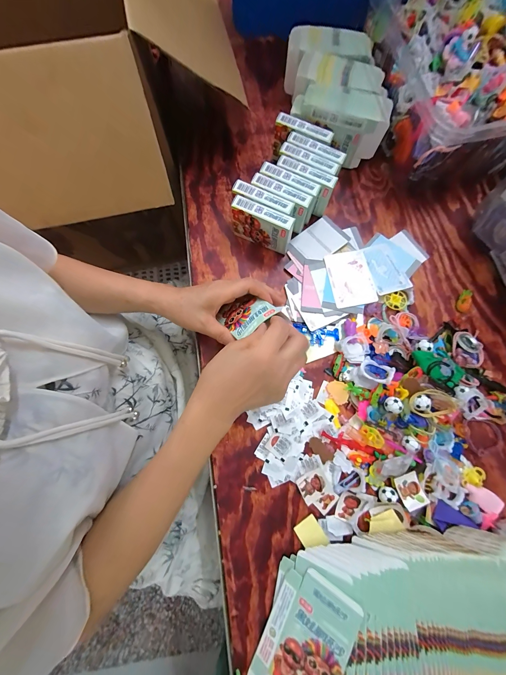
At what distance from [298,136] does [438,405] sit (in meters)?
0.443

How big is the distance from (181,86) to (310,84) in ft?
0.847

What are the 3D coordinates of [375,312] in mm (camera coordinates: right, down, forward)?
(188, -38, 389)

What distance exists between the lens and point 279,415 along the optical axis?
13.88 inches

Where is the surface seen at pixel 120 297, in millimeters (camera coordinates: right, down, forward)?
(-180, -54, 344)

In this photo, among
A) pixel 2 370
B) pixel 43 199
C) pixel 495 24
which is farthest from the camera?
pixel 495 24

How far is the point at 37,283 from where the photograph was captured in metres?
0.232

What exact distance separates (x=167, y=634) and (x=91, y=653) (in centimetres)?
23.0

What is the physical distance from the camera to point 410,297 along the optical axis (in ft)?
1.296

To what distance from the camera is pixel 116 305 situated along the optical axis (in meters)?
0.355

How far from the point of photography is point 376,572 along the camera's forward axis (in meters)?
0.278

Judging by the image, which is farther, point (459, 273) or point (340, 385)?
point (459, 273)

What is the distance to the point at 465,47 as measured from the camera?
0.382 meters

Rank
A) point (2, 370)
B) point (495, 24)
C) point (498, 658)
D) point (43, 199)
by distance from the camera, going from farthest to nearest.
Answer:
point (495, 24) → point (43, 199) → point (498, 658) → point (2, 370)

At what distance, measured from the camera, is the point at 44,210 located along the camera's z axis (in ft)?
1.148

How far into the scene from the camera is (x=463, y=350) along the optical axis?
0.362 m

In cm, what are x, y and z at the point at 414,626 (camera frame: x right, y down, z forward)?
(16.8, 29.9, 26.3)

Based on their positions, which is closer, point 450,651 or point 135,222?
point 450,651

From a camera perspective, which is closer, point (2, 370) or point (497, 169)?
point (2, 370)

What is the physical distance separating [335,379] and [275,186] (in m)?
0.293

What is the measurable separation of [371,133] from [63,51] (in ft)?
1.323

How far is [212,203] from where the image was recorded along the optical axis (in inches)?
17.15

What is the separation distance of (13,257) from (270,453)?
1.146 ft
